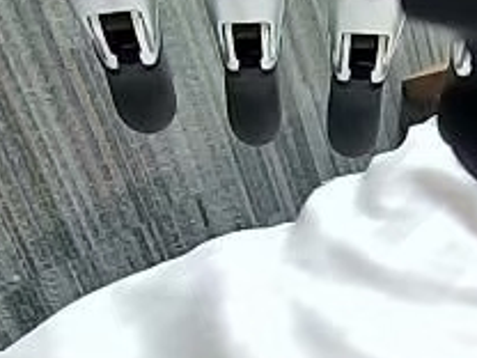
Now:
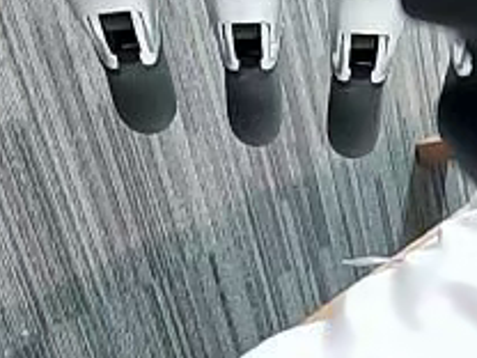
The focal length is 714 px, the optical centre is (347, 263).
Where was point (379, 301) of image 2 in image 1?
[344, 209]
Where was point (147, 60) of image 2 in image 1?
on the gripper
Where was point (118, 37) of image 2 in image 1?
on the gripper
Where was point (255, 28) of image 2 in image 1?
on the gripper
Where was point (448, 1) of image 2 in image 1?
on the gripper
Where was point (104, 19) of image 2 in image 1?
on the gripper
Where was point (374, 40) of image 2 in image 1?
on the gripper
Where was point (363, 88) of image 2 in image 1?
on the gripper
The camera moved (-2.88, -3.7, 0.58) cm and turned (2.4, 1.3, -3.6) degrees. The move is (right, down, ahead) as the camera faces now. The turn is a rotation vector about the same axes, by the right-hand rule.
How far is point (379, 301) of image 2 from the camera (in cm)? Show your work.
Match in image 1: (344, 209)
Lens distortion: small
With the camera's turn undone = (344, 209) rotated by (-2.4, -1.3, 3.6) degrees = (330, 238)
Shift in y = 238 - 301 = -63 px
Pixels from centre = 238 - 263 = -25 px
Depth = (focal length × move down - pixels from centre × move ahead) / shift = (714 × (-3.7) - (-25) × 0.58) / (-63) = (-2641.8 - (-14.5)) / (-63) = -2627.3 / (-63) = 41.7 cm
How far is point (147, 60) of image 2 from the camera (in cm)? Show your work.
Match in image 1: it moves with the camera, so can't triangulate
Depth by eye ≈ 17.7 cm
